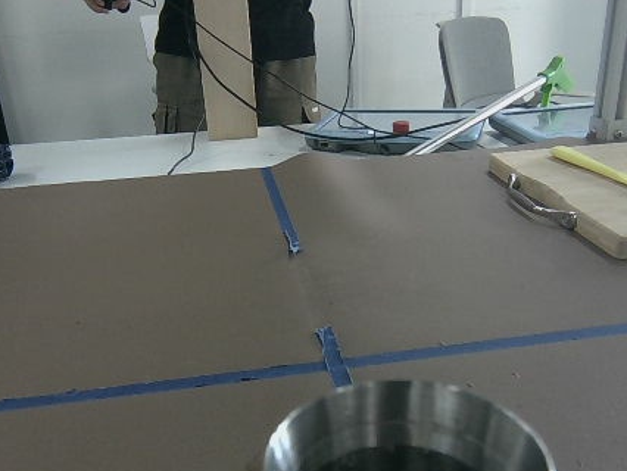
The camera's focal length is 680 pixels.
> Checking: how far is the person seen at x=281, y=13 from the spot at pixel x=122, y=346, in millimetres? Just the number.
1364
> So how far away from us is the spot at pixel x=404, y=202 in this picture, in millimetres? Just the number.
600
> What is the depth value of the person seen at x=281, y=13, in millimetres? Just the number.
1625
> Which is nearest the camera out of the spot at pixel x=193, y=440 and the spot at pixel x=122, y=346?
spot at pixel x=193, y=440
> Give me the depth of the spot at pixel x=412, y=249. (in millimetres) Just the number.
503
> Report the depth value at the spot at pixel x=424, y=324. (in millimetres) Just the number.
396
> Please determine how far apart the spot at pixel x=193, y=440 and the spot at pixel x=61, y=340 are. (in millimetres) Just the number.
136
